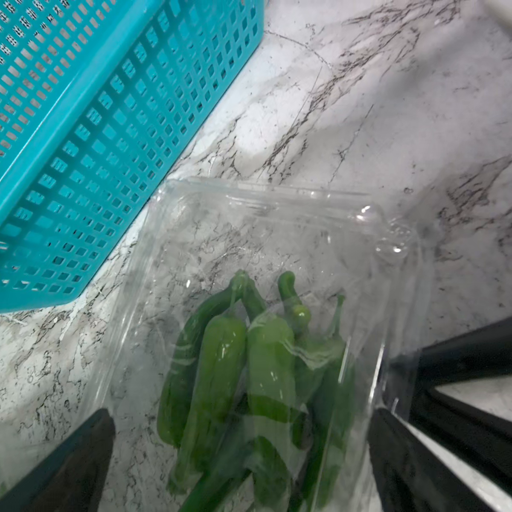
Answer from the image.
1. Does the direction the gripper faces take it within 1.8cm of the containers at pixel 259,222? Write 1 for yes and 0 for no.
0
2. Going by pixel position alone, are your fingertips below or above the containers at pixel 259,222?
below
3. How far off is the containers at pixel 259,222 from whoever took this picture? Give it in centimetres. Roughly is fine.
19cm
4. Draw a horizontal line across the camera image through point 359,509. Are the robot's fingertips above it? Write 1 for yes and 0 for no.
1
